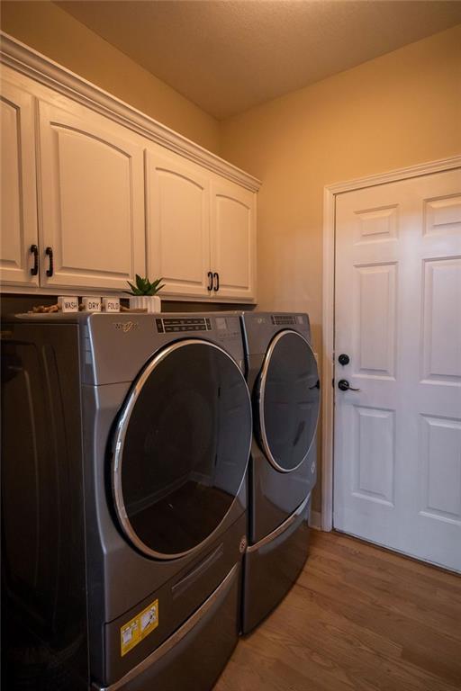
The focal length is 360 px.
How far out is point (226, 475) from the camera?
1.25 m

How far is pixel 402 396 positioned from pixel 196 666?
1554 mm

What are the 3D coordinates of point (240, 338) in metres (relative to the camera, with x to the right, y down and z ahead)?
(0.04, -0.03, 1.36)

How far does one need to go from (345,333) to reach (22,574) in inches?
73.8

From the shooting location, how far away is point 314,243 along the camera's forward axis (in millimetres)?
2232

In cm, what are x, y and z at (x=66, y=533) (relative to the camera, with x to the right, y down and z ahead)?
(-44, 50, 96)

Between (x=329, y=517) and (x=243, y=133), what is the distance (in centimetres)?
263

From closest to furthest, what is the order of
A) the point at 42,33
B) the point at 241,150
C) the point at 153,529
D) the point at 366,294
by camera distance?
the point at 153,529, the point at 42,33, the point at 366,294, the point at 241,150

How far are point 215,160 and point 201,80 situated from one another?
55 cm

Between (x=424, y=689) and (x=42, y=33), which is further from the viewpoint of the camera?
(x=42, y=33)

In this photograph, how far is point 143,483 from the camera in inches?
36.7

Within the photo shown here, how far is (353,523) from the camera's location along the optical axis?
2184mm

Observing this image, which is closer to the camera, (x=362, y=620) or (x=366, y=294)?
(x=362, y=620)

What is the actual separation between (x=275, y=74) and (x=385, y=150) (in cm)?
79

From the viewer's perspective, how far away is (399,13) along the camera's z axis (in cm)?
167

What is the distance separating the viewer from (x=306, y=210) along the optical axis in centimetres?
226

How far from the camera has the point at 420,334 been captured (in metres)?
1.92

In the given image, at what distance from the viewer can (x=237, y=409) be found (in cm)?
127

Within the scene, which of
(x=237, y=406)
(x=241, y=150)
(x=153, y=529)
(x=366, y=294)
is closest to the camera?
(x=153, y=529)

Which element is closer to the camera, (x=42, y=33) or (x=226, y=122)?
(x=42, y=33)

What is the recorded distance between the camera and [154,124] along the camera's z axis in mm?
1644

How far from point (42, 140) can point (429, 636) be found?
2468 millimetres

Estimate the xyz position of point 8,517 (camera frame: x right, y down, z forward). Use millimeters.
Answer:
(-727, 565, 1174)
